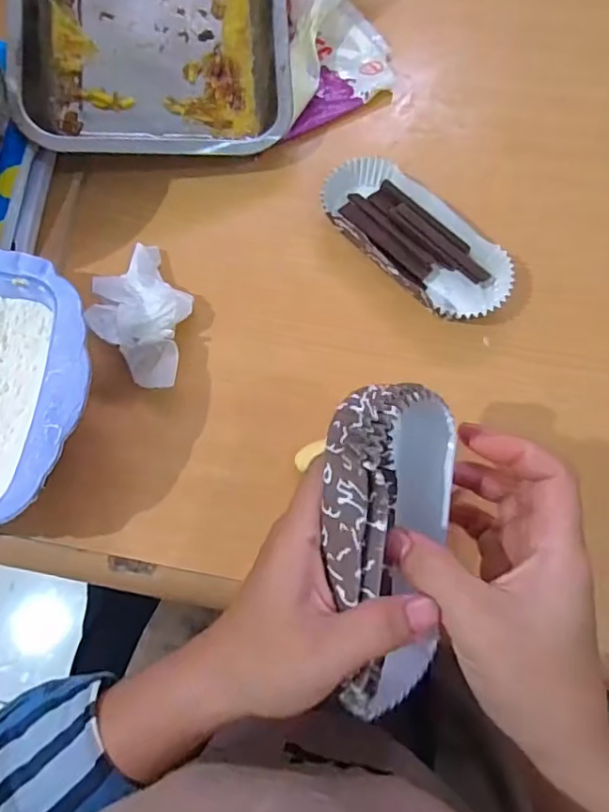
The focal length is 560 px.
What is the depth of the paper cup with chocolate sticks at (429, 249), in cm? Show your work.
Edge pixels: (333, 171), (502, 306)
Actual size ~ 15.6 cm
Size in the image = sqrt((502 - 333)**2 + (306 - 171)**2) = 216 px
Distance = focal length * actual size / size in the image = 560 * 15.6 / 216 = 40.4 cm
